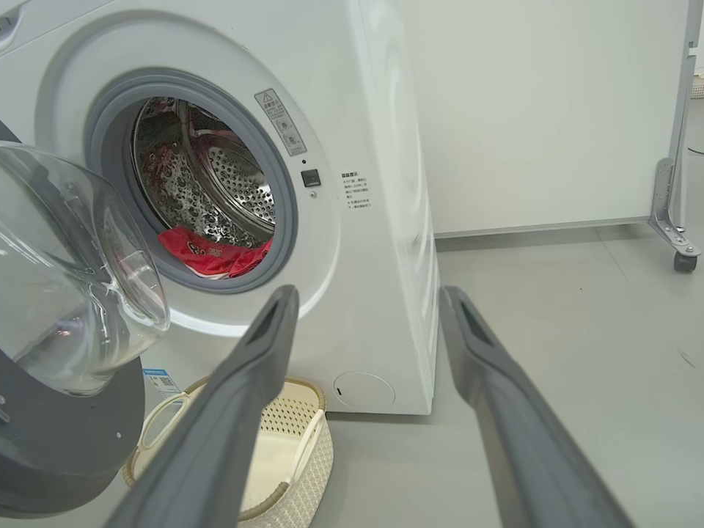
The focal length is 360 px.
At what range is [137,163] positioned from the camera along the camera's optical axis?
22.39 inches

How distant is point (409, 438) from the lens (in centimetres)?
57.8

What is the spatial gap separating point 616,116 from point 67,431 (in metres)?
1.038

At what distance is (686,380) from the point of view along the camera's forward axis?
54.8 centimetres

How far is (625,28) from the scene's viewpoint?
2.240 feet

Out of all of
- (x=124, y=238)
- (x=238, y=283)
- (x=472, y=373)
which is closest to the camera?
(x=472, y=373)

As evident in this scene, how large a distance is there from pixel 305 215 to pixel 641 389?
58.4 centimetres

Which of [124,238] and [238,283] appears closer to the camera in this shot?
[124,238]

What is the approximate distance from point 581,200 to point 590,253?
0.437 feet

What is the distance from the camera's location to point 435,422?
59.3 centimetres

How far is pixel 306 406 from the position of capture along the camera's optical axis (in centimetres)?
55.2

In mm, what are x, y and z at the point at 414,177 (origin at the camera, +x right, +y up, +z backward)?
(106, 149, -619)

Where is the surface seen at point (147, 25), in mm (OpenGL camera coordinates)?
(-219, 256, -377)

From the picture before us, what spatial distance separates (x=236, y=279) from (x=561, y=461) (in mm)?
523

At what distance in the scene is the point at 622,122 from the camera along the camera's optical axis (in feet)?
2.529

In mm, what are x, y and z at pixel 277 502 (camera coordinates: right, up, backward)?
(-85, -271, -408)

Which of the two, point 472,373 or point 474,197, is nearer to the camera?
point 472,373

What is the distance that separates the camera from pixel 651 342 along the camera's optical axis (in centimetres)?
62.8

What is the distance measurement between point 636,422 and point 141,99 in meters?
0.799

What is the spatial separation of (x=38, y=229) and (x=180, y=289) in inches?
10.82

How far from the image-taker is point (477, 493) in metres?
0.484

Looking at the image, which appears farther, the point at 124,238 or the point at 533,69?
the point at 533,69

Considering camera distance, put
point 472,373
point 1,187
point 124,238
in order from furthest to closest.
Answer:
1. point 124,238
2. point 1,187
3. point 472,373
